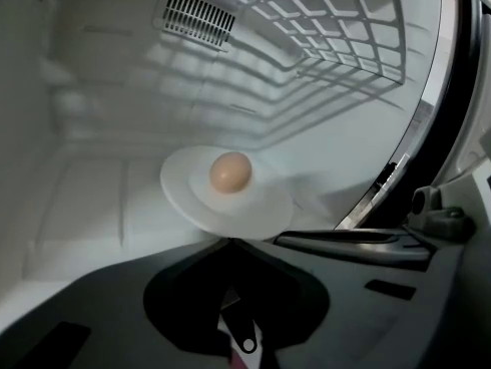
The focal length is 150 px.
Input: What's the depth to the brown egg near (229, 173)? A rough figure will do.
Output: 14 centimetres
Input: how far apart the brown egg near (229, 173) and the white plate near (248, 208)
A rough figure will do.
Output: 4 centimetres
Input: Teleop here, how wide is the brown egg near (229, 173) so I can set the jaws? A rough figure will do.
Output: 4 centimetres
